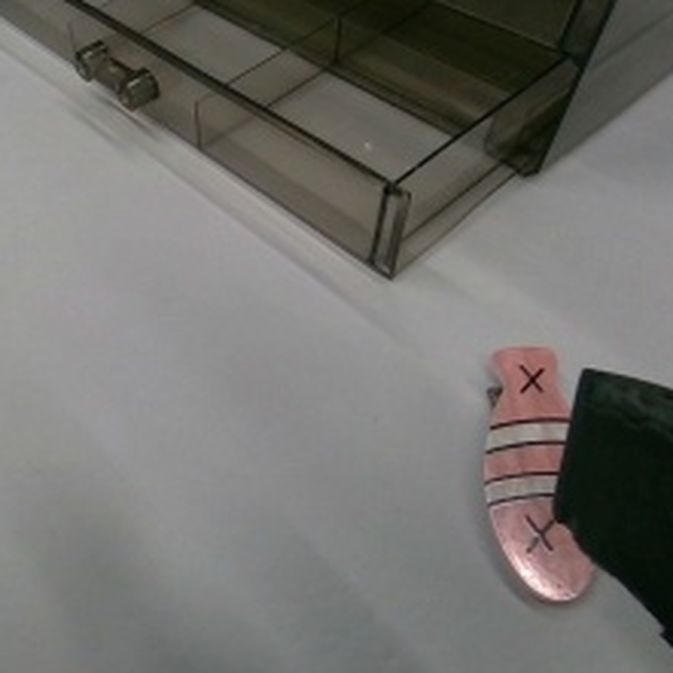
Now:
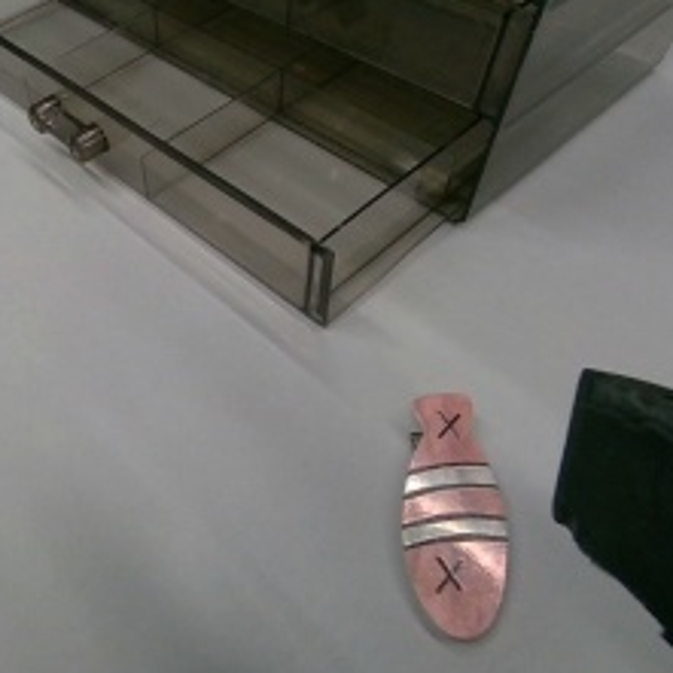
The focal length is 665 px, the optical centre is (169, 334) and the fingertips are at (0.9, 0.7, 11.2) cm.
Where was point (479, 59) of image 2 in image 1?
out of view
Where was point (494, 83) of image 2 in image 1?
[584, 18]
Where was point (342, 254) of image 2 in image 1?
[417, 198]
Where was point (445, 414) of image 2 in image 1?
[527, 368]
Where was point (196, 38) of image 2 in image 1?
out of view
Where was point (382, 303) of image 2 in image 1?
[452, 256]
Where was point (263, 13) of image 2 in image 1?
out of view
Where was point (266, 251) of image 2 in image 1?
[326, 202]
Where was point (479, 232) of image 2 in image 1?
[552, 186]
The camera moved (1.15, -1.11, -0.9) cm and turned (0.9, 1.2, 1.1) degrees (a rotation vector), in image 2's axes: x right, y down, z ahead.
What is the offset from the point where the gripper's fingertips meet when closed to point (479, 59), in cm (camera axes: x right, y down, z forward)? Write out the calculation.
Match in image 1: out of view, so can't triangulate
Depth by eye ~ 17.8 cm
Right of the camera = (x - centre x) * depth / focal length = (479 - 169) * 17.8 / 665 = 8.3 cm
Down from the camera = (y - centre y) * depth / focal length = (59 - 334) * 17.8 / 665 = -7.4 cm
From the fingertips = (right, down, depth) - fingertips = (8.3, -7.4, 17.8) - (0.9, 0.7, 11.2) = (7.4, -8.1, 6.6) cm
Between the fingers? no
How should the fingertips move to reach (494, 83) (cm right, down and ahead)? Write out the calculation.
Match in image 1: (584, 18)
Lens distortion: small
With the camera's turn undone = (584, 18) rotated by (-0.9, -1.2, -1.1) degrees = (556, 27)
Disparity in x = 556 - 494 = 62 px
Pixels from centre = 556 - 169 = 387 px
Depth = (focal length * move right - pixels from centre * move ahead) / disparity = (665 * 1.15 - 387 * (-0.9)) / 62 = (764.75 - (-348.3)) / 62 = 1113.05 / 62 = 18.0 cm
Right of the camera = (x - centre x) * depth / focal length = (494 - 169) * 18.0 / 665 = 8.8 cm
Down from the camera = (y - centre y) * depth / focal length = (83 - 334) * 18.0 / 665 = -6.8 cm
From the fingertips = (right, down, depth) - fingertips = (8.8, -6.8, 18.0) - (0.9, 0.7, 11.2) = (7.9, -7.5, 6.8) cm
Between the fingers? no
